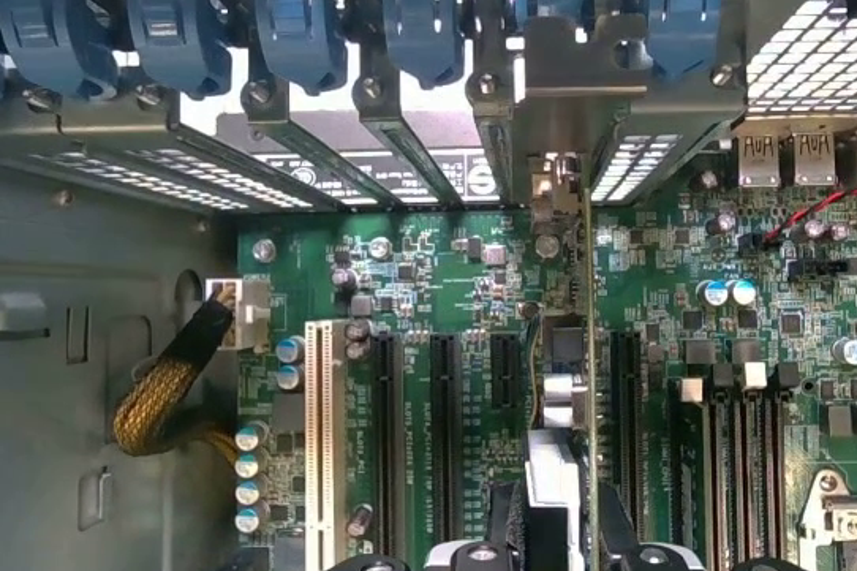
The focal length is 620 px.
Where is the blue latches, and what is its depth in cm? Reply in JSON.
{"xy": [419, 26], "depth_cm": 9.7}
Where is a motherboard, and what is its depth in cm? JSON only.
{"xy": [759, 342], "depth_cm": 21.2}
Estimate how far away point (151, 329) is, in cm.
18.6
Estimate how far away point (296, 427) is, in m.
0.215
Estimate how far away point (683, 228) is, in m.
0.216
